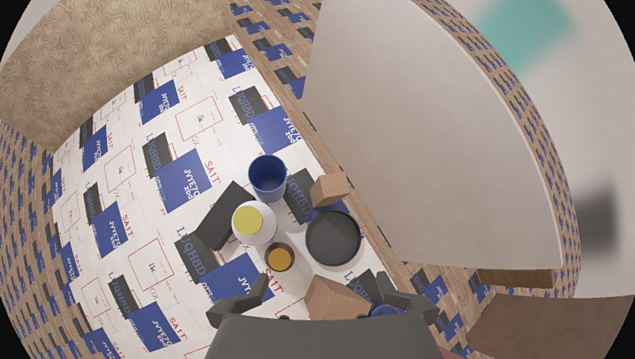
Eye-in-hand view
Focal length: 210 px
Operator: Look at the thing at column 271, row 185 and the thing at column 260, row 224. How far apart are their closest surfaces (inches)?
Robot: 0.7
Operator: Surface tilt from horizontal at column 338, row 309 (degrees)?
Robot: 0
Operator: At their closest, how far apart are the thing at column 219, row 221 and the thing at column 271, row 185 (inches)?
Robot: 0.2
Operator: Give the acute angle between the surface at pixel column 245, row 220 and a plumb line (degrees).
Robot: 90
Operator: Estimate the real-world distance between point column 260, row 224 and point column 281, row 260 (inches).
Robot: 3.5
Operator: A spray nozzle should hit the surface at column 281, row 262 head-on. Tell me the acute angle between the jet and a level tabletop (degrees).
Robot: 90
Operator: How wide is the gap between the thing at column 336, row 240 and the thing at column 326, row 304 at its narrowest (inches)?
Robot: 0.9
